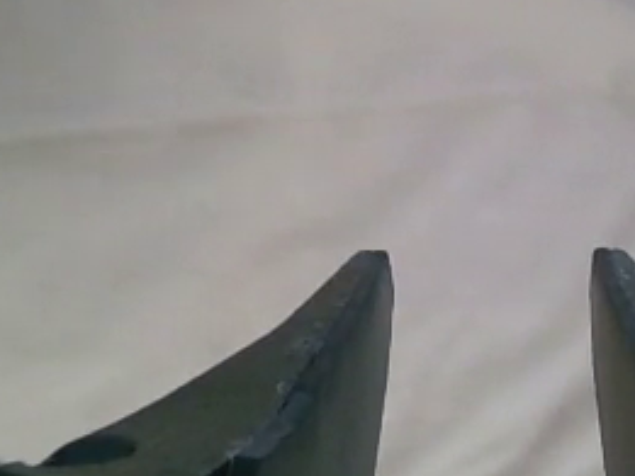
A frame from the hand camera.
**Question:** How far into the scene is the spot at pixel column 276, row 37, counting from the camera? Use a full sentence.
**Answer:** The camera is 22.5 cm from the spot at pixel column 276, row 37.

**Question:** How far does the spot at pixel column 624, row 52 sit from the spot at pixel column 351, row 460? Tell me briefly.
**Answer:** About 21.4 cm, straight-line.

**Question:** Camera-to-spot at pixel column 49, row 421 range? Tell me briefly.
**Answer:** 22.1 cm or so.

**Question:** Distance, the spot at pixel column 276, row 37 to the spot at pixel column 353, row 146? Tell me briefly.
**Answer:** 3.6 cm

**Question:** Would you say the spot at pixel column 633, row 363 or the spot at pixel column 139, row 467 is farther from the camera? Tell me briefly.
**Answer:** The spot at pixel column 633, row 363 is further away.

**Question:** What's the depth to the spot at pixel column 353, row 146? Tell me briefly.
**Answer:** Roughly 24.4 cm from the viewpoint.

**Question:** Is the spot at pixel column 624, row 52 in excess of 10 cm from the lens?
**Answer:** yes

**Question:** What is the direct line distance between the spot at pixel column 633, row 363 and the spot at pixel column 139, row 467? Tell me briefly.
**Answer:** Around 5.2 cm, point to point.

